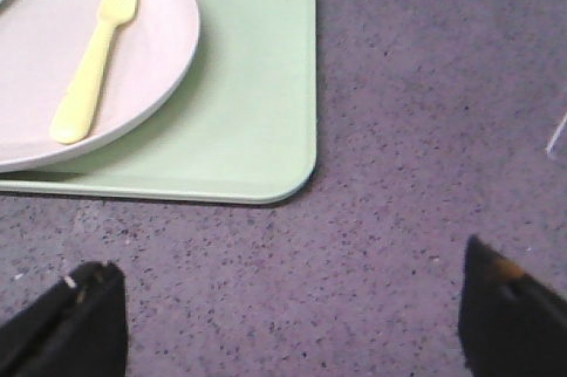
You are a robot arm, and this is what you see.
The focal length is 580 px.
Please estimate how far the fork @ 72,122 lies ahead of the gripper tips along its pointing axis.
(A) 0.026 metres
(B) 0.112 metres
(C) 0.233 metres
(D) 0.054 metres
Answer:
C
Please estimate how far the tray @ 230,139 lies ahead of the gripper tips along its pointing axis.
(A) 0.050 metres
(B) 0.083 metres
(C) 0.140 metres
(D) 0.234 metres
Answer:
D
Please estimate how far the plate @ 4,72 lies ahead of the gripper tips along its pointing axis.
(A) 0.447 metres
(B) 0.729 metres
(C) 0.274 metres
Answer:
C
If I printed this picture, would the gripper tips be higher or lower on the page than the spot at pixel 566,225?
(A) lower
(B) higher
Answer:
A
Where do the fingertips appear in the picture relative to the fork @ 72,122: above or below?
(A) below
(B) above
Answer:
A
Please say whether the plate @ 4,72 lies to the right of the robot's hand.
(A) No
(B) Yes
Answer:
A
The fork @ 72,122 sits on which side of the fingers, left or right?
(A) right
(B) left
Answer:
B
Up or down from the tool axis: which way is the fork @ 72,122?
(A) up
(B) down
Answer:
B
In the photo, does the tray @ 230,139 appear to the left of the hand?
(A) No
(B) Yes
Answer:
B
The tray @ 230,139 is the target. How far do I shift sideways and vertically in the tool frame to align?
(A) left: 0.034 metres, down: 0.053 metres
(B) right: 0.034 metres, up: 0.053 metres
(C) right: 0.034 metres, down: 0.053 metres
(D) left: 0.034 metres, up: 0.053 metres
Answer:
A
